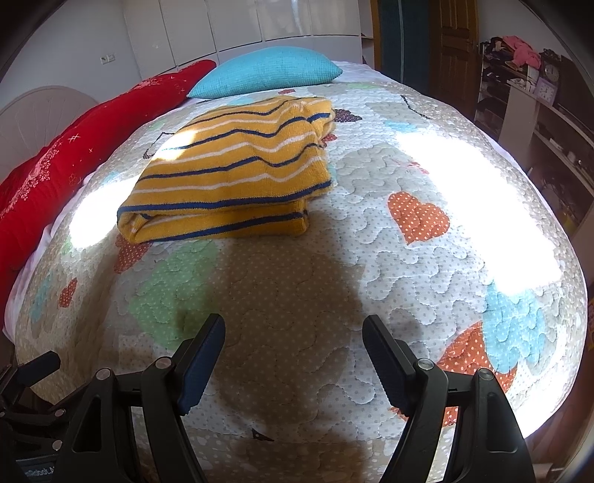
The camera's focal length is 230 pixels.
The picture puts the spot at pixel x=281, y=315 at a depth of 14.2 centimeters.
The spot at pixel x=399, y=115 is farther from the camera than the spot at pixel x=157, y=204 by 14.4 centimeters.
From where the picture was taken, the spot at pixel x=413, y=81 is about 213.3 centimeters away.
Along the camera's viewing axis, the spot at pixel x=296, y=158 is 17.9 centimeters out.
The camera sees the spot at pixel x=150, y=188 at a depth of 18.2 centimeters.
